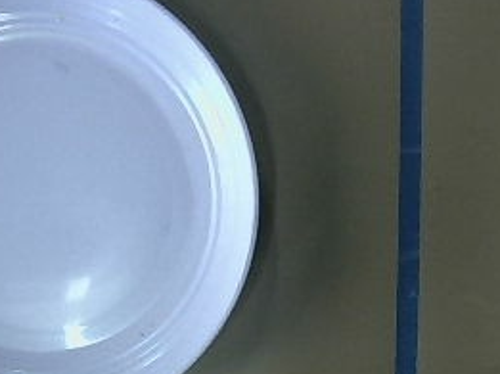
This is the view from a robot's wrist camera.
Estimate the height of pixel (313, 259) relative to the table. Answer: 0 millimeters
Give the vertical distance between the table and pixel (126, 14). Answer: 17 millimeters
